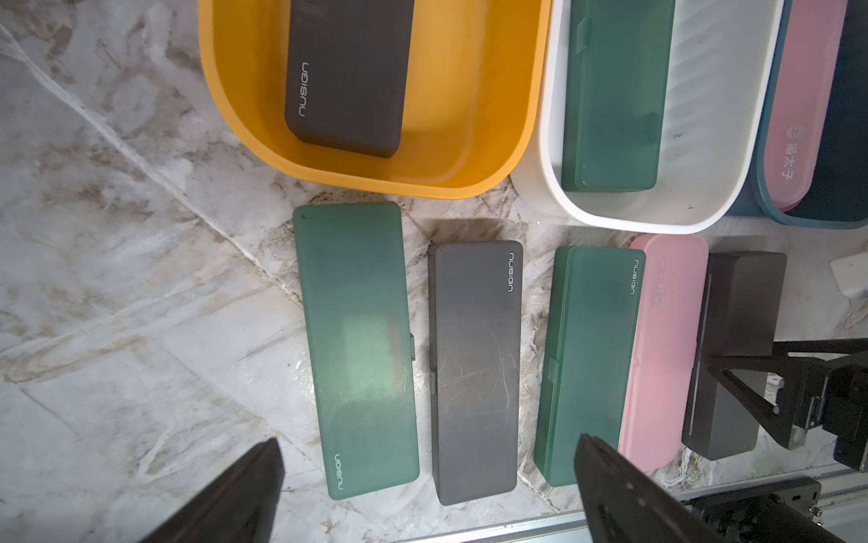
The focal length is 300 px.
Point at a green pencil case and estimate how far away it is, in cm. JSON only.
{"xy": [348, 236], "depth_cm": 19.6}
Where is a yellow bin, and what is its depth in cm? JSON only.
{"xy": [477, 44], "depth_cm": 21.4}
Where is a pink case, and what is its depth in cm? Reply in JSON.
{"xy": [676, 255], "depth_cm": 26.5}
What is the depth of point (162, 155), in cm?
18.6
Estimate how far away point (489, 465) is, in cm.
24.2
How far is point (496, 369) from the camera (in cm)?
23.1
